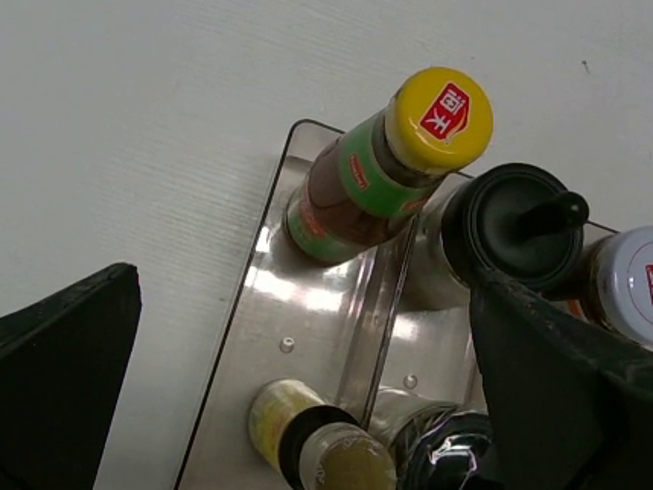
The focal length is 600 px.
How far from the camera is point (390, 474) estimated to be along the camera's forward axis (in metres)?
0.201

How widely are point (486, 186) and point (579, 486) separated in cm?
20.1

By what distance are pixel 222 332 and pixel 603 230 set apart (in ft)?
0.788

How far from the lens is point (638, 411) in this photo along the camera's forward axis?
70 millimetres

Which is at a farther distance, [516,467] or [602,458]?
[516,467]

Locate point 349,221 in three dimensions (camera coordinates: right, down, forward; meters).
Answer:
(0.010, -0.010, 0.258)

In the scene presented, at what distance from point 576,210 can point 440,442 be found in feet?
0.357

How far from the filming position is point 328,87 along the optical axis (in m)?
0.383

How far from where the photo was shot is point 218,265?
35.2 cm

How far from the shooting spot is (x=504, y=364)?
0.122 m

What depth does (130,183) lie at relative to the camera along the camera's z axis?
34.7 centimetres

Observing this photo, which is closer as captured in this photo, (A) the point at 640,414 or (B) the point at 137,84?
(A) the point at 640,414

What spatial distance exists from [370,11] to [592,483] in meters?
0.368

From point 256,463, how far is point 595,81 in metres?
0.348

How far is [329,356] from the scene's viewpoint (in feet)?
1.174

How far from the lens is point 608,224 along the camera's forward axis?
0.413 m

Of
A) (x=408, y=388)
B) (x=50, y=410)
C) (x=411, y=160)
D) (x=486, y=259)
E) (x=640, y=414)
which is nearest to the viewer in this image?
(x=640, y=414)

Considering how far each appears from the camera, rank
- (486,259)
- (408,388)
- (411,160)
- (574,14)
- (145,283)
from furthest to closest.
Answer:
1. (574,14)
2. (408,388)
3. (145,283)
4. (486,259)
5. (411,160)

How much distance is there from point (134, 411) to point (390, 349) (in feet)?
0.495

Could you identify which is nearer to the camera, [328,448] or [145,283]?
[328,448]

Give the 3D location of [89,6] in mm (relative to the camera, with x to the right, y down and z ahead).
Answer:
(-146, -146, 356)

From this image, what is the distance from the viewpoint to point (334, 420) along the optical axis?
0.236 m

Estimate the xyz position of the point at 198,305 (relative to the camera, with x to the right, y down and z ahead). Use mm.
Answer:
(-73, 34, 346)
